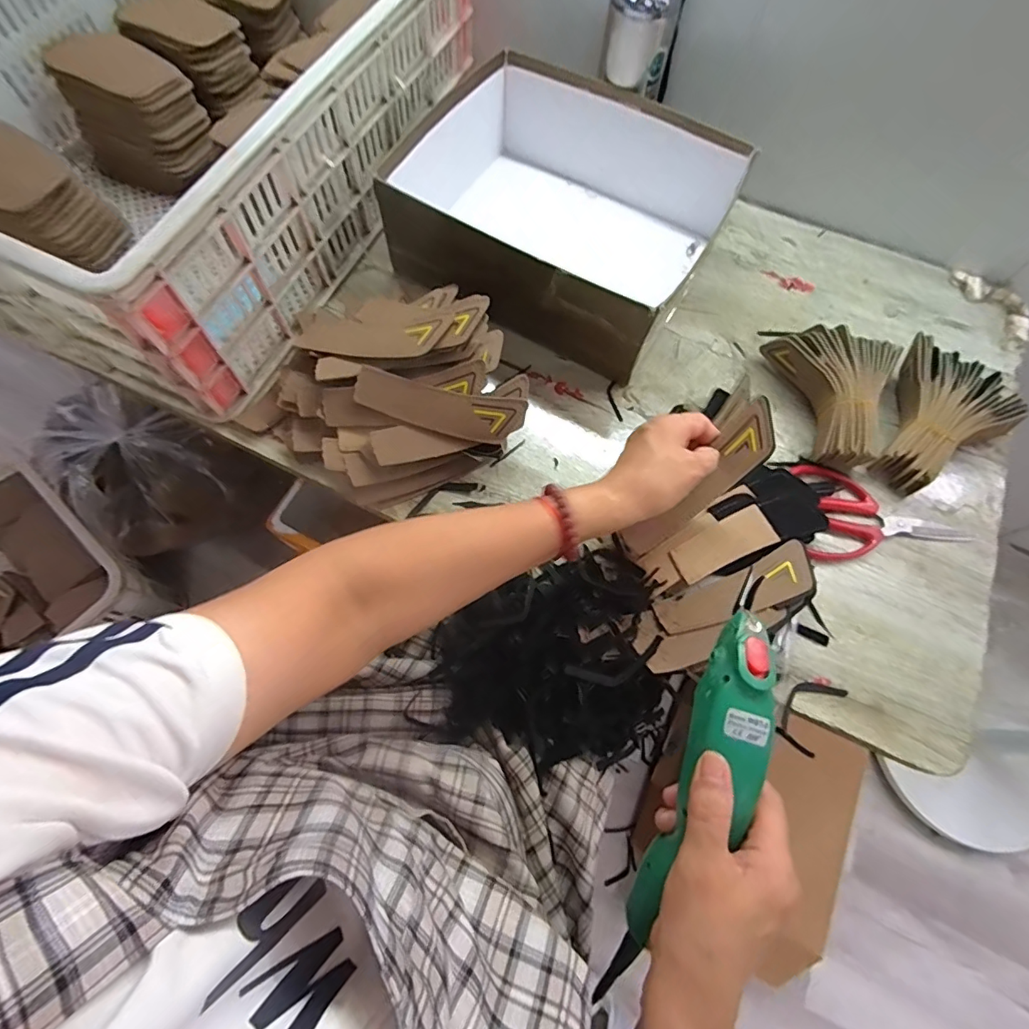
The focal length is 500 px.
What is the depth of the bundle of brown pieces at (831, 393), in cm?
53.1
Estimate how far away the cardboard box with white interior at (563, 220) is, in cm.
57.7
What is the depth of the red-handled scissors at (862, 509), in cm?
50.5
